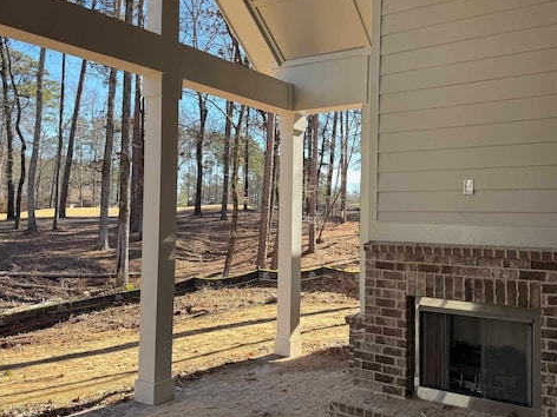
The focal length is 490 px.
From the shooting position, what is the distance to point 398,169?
155 inches

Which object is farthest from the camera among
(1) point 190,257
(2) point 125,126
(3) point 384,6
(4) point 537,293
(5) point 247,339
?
(1) point 190,257

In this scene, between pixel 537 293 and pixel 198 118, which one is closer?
pixel 537 293

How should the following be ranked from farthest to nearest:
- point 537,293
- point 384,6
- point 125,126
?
point 125,126, point 384,6, point 537,293

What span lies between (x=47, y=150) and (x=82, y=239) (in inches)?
179

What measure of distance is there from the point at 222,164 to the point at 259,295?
9.59 meters

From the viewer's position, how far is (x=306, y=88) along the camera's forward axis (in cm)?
541

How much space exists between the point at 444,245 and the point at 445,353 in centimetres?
83

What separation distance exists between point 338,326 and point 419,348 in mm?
3497

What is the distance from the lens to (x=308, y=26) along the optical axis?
5.16 meters

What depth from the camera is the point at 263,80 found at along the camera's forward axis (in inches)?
201

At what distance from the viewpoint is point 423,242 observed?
377cm

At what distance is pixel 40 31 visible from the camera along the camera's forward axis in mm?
3239

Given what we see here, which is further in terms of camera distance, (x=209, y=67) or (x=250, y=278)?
(x=250, y=278)

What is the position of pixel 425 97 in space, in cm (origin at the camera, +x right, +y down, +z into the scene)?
(115, -88, 380)

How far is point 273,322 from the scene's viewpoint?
297 inches

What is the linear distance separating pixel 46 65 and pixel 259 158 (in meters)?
6.94

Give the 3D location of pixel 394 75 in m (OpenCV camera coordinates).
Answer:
(0.95, -1.08, 3.97)

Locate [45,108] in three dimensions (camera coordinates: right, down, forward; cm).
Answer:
(-712, -306, 1569)

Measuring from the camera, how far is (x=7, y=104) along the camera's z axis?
43.6ft

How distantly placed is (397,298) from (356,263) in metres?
10.5

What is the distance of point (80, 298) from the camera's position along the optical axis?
8.42 metres

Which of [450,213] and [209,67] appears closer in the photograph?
[450,213]
